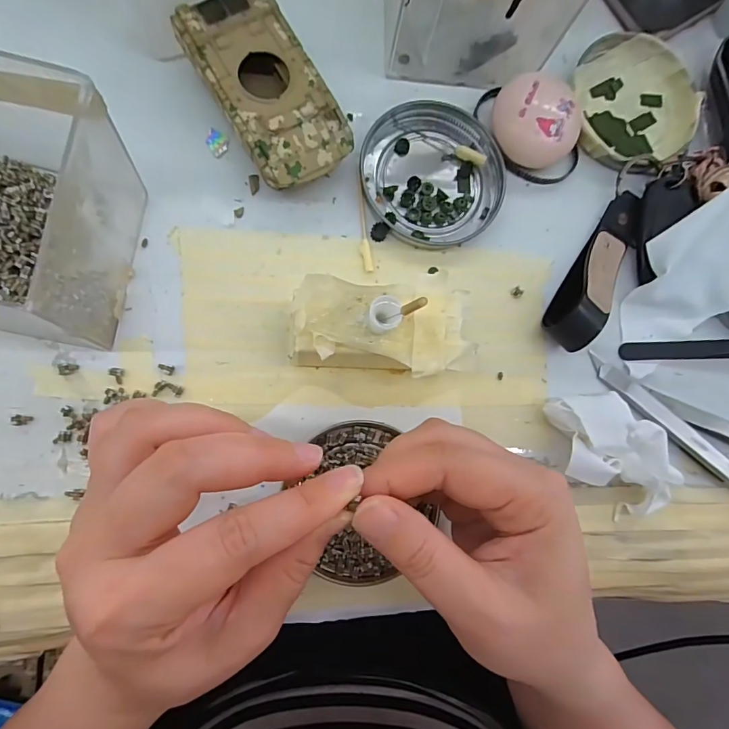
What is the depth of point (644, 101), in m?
0.257
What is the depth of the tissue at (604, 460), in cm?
23.8
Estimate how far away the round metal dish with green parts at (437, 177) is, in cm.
24.4
